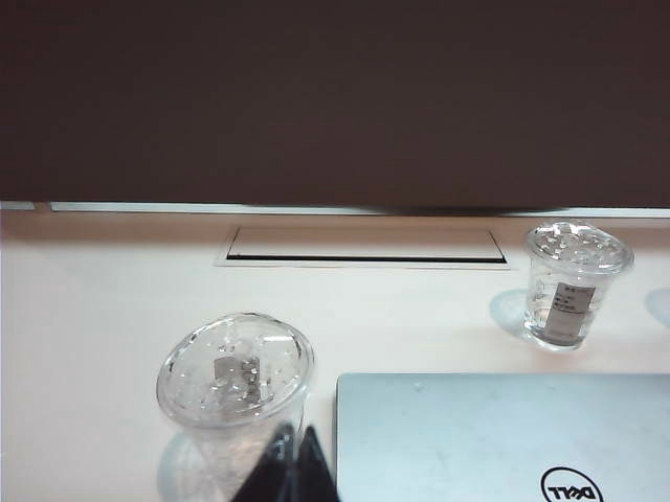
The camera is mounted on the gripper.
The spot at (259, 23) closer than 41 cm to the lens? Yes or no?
no
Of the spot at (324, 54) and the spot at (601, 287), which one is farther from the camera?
spot at (324, 54)
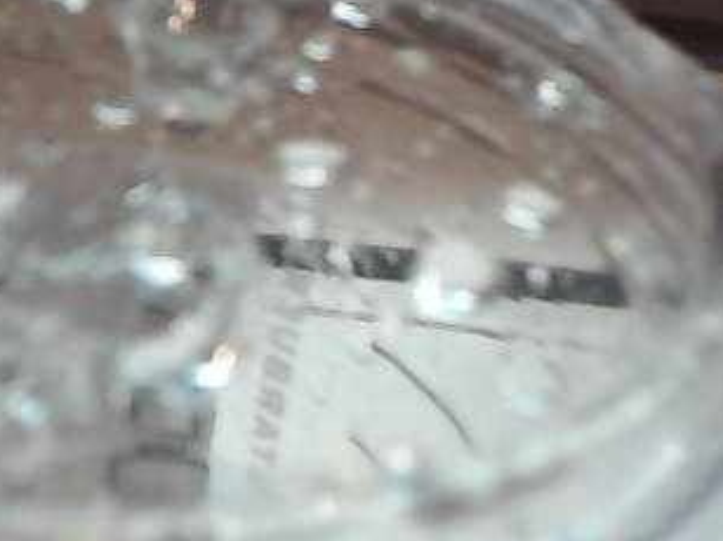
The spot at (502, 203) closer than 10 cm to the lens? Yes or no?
no
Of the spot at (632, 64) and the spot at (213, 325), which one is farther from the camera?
spot at (632, 64)
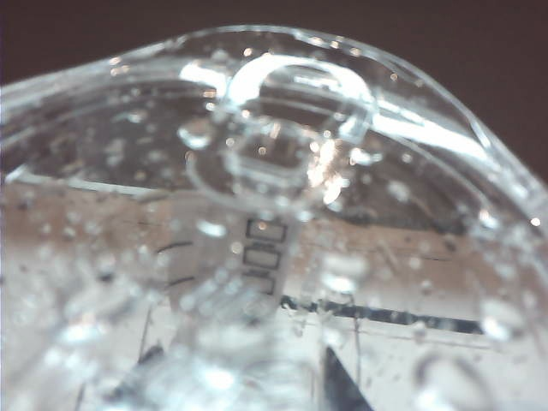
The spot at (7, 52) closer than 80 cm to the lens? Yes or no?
yes
